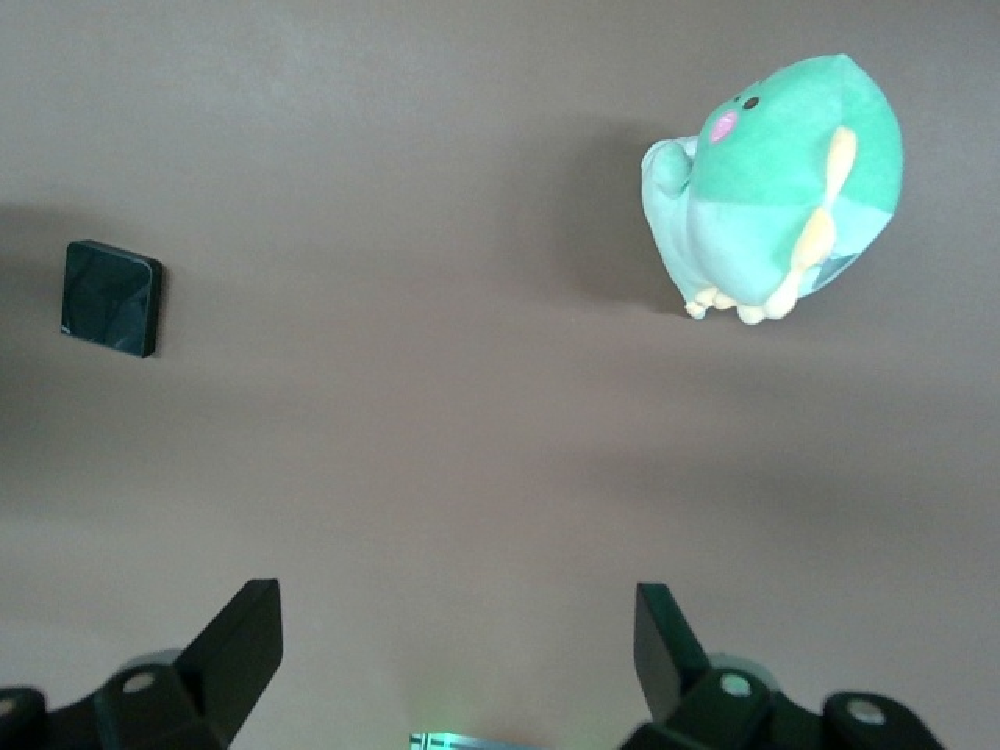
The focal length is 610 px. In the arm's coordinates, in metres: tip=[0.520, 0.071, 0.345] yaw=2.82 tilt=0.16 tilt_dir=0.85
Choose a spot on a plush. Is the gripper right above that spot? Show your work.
Plush: at (761, 203)
Spot straight below the gripper: (512, 340)
Error right in the picture ≈ 0.134 m
Error up in the picture ≈ 0.104 m
Picture right, in the arm's axes = (cos(yaw), sin(yaw)) = (cos(2.82), sin(2.82)) = (-0.949, 0.316)
Picture up, in the arm's axes = (-sin(yaw), cos(yaw)) = (-0.316, -0.949)
Move = error right × picture right + error up × picture up = 0.134 × (-0.949, 0.316) + 0.104 × (-0.316, -0.949) = (-0.160, -0.056) m
Goal = tip + move = (0.520, 0.071) + (-0.160, -0.056) = (0.360, 0.015) m
Distance to move = √((-0.160)² + (-0.056)²) = 0.170 m
Lined up (within 0.02 m)? 0.170 ≥ 0.02, so no
